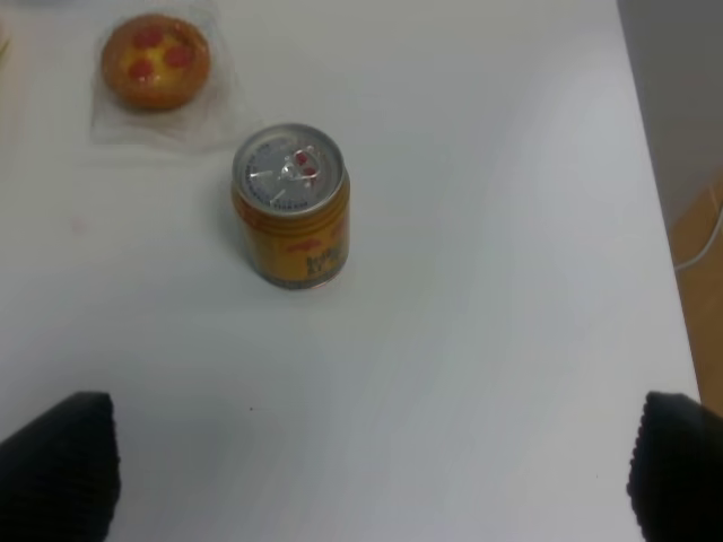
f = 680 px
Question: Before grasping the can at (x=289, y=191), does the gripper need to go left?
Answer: Yes

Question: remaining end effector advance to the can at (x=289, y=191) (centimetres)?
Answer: Approximately 24.9 cm.

